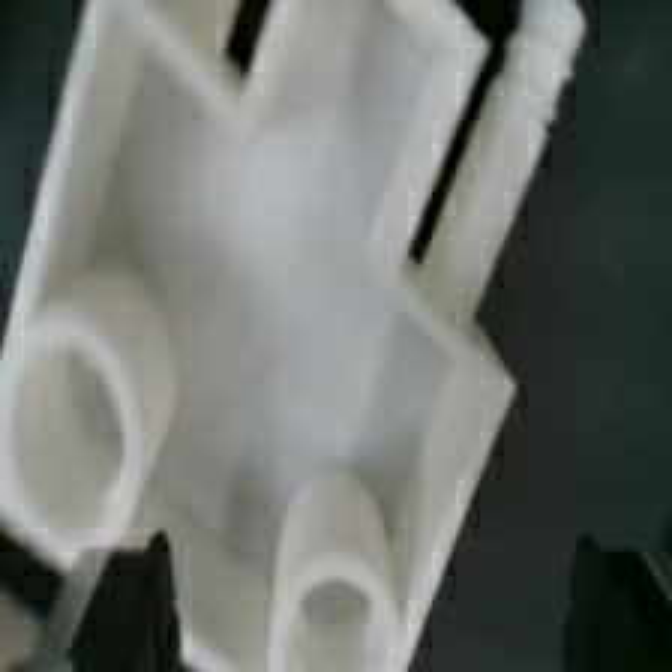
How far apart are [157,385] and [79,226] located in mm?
29

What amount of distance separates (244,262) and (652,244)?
0.114 meters

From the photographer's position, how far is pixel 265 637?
0.132m

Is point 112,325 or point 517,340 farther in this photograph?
point 517,340

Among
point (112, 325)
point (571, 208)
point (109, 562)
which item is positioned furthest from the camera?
point (571, 208)

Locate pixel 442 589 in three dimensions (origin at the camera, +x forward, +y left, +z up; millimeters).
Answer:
(151, -32, -46)

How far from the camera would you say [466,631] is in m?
0.153

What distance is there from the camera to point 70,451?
12.6 cm

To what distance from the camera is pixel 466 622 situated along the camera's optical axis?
153 mm

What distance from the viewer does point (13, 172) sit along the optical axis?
125mm

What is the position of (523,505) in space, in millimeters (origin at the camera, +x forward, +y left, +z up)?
(146, -56, -30)

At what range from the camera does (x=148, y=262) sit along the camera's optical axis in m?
0.129

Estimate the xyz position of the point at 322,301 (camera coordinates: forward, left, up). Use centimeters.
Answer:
(13.2, 0.5, 0.5)

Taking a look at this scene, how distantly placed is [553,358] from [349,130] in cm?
7.0

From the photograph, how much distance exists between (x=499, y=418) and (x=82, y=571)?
0.085m

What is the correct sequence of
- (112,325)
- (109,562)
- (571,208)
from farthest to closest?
(571,208), (112,325), (109,562)

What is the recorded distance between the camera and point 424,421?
0.138 metres

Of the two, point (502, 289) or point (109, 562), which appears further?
point (502, 289)

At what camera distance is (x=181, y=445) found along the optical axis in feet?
0.452

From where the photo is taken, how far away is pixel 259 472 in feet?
0.459

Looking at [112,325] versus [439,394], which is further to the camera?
[439,394]

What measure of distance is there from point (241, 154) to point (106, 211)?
37 millimetres

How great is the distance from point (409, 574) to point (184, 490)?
67 mm
